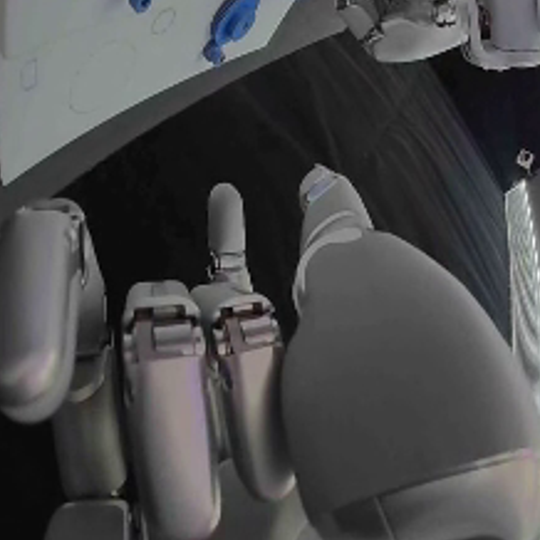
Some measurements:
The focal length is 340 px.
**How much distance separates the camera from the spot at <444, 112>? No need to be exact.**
226 cm

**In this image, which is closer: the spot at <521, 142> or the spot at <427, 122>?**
The spot at <427, 122>

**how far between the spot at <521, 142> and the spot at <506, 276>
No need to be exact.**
124 cm

